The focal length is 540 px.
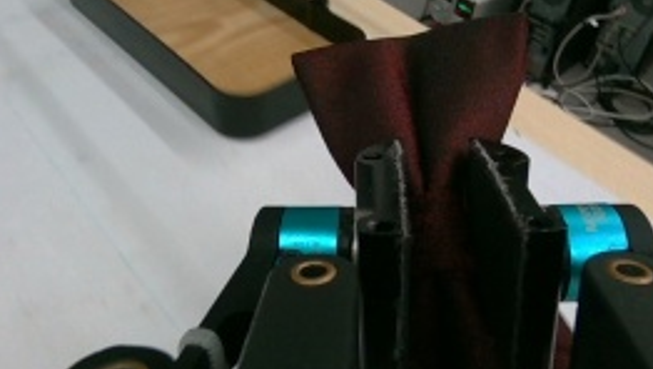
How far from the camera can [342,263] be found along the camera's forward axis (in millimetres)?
70

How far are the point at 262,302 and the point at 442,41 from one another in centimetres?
8.2

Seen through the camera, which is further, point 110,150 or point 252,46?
point 252,46

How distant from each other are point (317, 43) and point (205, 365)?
0.289 metres

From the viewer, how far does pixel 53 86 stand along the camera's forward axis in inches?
12.16

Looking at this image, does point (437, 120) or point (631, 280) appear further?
point (437, 120)

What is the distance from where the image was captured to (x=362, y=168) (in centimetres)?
9.4

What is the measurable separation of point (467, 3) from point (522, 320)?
1599 millimetres

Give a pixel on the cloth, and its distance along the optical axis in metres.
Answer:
(414, 76), 0.124 metres

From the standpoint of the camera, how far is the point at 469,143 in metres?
0.115

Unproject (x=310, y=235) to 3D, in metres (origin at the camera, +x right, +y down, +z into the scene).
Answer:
(-0.002, 0.008, 0.086)

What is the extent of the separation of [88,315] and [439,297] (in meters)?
0.158

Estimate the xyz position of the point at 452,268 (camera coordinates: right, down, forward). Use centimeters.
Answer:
(2.5, 1.6, 10.4)

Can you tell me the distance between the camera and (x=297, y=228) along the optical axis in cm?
8.7

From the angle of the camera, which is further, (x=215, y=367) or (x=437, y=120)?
(x=437, y=120)

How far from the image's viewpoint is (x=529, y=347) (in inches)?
3.16

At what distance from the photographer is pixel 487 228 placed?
0.301 ft

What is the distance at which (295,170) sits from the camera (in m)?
0.271
